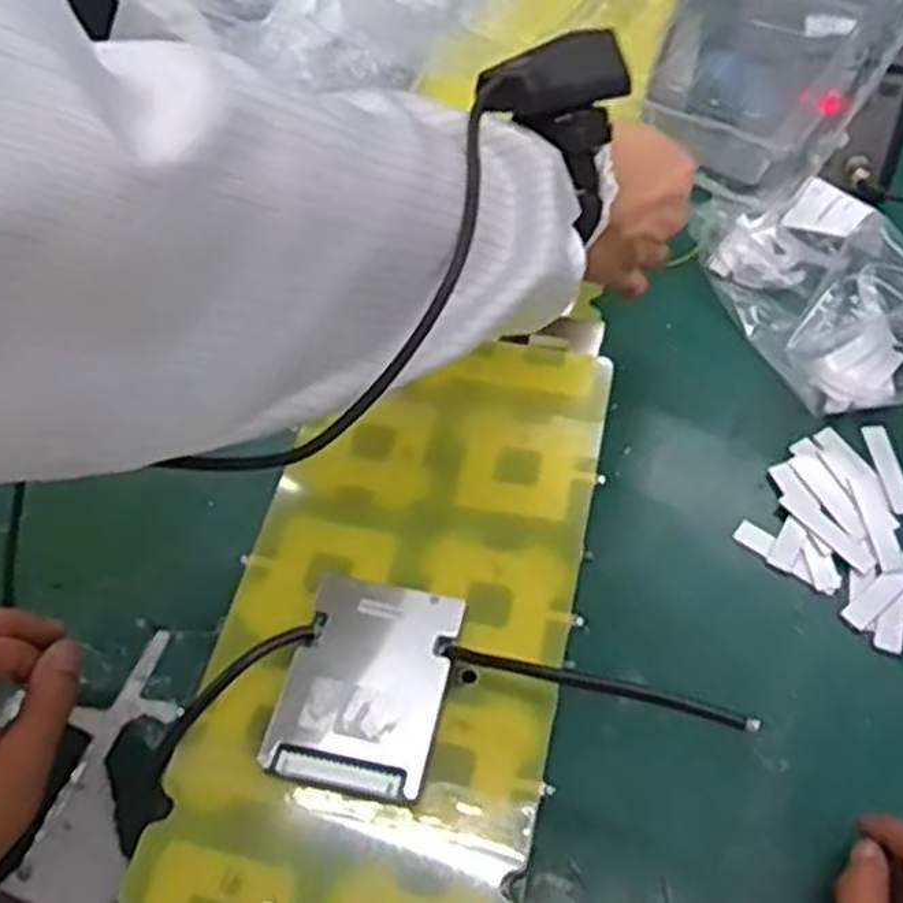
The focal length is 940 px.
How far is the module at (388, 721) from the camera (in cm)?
36.0
